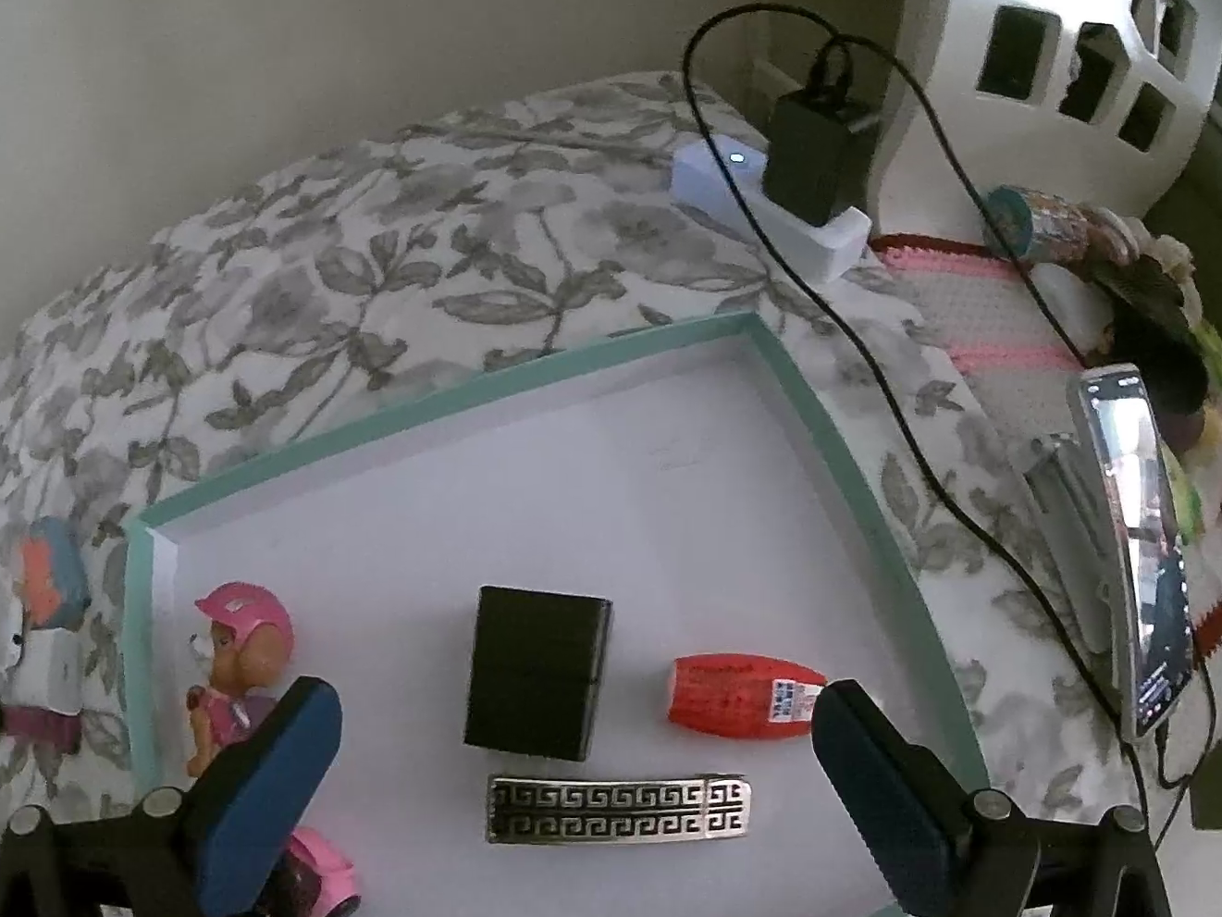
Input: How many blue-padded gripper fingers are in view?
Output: Two fingers
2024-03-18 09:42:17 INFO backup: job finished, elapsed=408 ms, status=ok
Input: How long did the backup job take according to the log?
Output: The backup job took 408 ms.
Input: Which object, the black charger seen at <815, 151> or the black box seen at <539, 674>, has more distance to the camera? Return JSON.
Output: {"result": "black charger"}
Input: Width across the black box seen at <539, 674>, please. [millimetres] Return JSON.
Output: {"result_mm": 40}
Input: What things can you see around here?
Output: I can see a toy dog, a dark box, a red object with a label, a patterned metal clip, a phone, a charger and some cables.
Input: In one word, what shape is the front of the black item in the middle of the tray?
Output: Rectangular
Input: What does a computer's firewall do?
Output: Filters network traffic
